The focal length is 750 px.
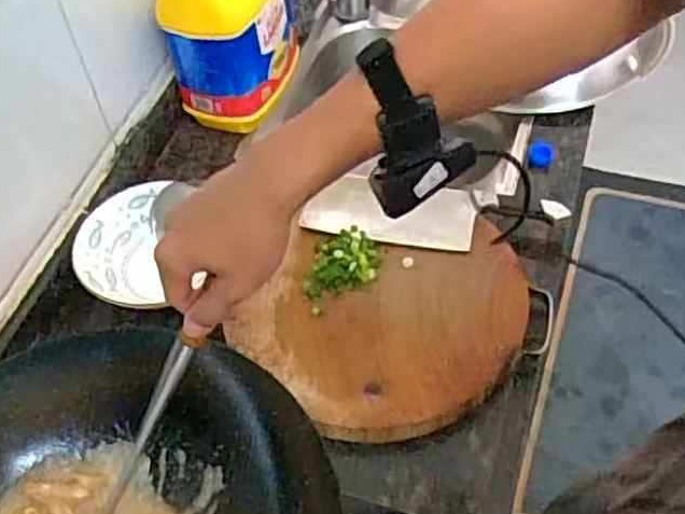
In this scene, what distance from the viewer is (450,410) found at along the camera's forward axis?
78.8 cm

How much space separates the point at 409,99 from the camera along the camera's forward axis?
44.1cm

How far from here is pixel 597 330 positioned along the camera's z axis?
183.4cm

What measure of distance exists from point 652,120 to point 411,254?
4.772 feet

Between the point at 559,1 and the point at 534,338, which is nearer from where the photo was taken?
the point at 559,1

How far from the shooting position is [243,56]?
1022mm

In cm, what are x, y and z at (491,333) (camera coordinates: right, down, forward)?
(16.7, 8.8, 84.1)

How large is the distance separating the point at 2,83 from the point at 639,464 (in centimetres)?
77.9

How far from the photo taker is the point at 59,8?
88.2 cm

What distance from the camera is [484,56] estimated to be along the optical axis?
1.418 feet

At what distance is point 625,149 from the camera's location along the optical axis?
7.035ft

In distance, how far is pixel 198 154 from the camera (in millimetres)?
1108

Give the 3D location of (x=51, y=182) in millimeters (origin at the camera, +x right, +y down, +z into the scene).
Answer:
(-367, -92, 935)

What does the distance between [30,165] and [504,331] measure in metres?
0.600

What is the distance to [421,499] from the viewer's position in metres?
0.757

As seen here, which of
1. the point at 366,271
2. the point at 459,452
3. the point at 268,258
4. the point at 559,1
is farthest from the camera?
the point at 366,271

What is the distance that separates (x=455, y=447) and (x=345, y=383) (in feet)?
0.446

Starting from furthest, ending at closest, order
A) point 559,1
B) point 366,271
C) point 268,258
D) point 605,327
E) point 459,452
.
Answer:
1. point 605,327
2. point 366,271
3. point 459,452
4. point 268,258
5. point 559,1

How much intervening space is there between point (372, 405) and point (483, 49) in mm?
455

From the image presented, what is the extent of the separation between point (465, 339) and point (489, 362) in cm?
3.7

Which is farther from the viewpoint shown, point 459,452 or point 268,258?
point 459,452

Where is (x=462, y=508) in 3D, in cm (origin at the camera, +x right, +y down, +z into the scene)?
(12.2, 25.7, 75.3)

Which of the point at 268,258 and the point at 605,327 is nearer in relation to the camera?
the point at 268,258
